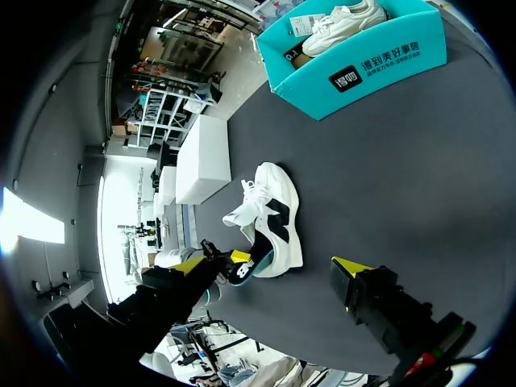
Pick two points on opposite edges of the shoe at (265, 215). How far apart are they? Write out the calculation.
Real span ≈ 24.1 cm
Opposite edges: (247, 182), (294, 267)
Span in the image = √((294 − 247)² + (267 − 182)²) = 97 px
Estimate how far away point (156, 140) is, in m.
3.886
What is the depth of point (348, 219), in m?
0.317
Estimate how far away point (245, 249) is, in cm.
57.0
